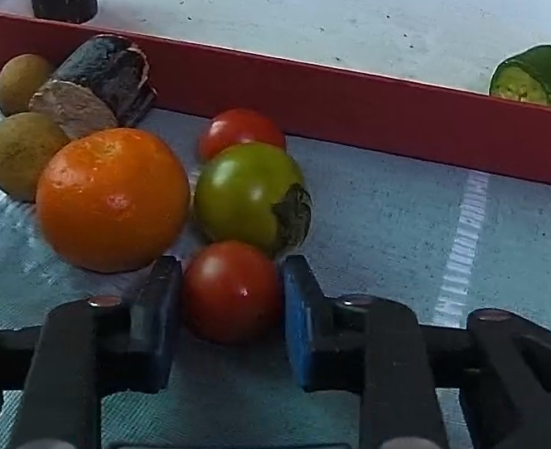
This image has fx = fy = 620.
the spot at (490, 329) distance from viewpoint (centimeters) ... 9.0
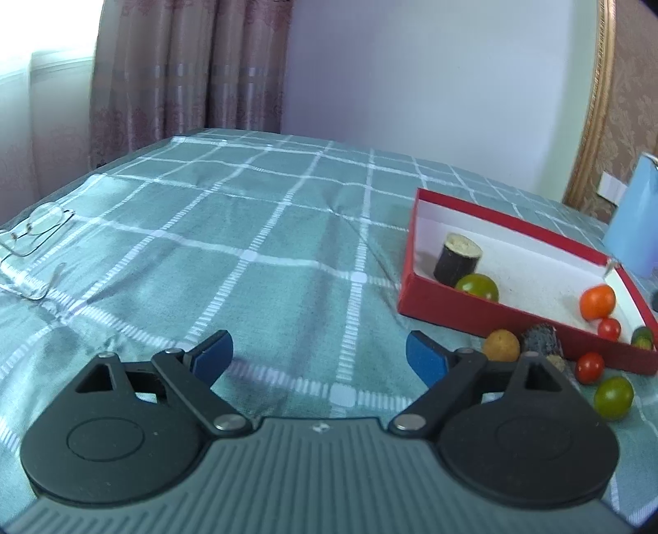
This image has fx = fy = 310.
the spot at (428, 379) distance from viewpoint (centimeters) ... 11.2
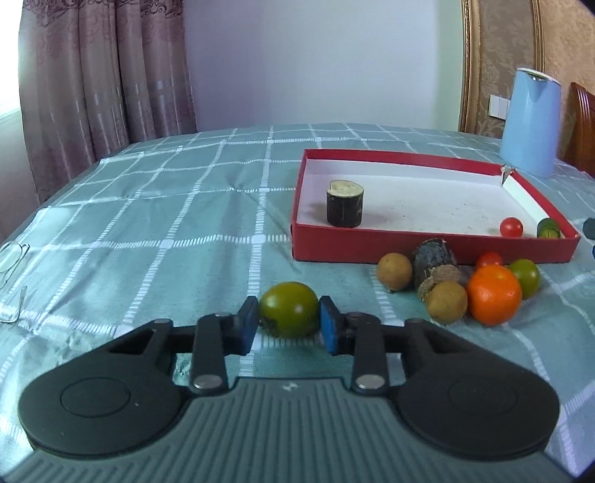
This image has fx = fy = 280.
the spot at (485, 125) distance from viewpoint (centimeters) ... 84.7
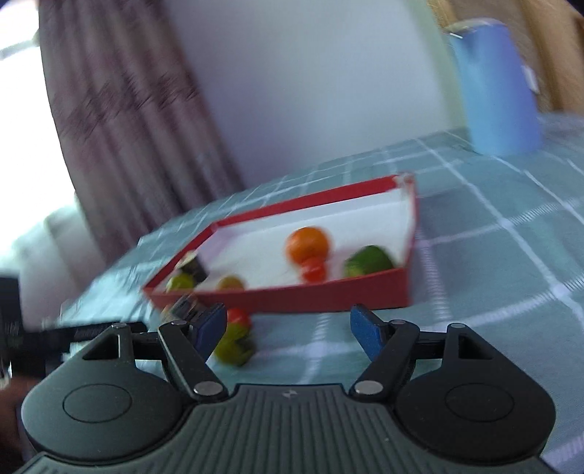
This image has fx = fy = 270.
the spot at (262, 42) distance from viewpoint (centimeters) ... 100.5
